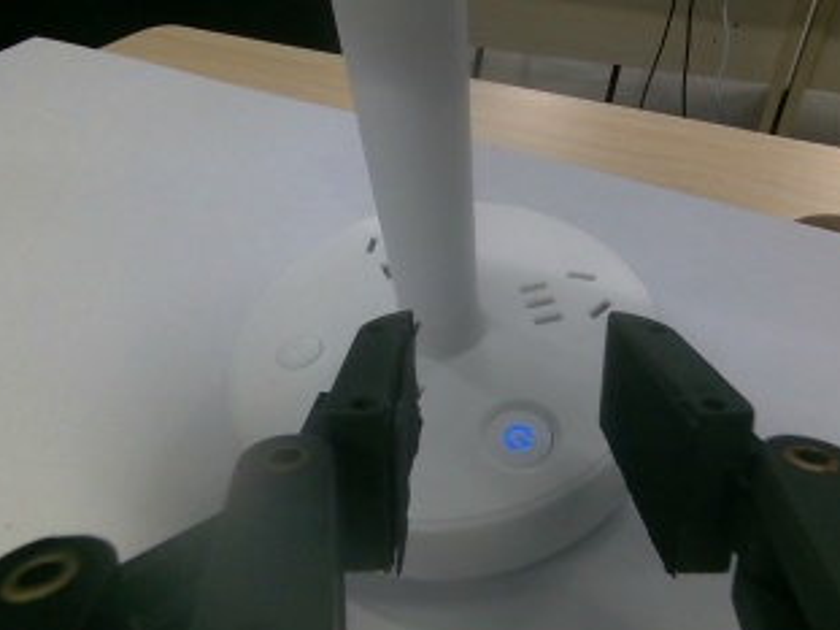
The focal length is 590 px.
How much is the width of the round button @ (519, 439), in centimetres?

1.4 centimetres

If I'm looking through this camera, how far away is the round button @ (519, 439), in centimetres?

12.8 centimetres

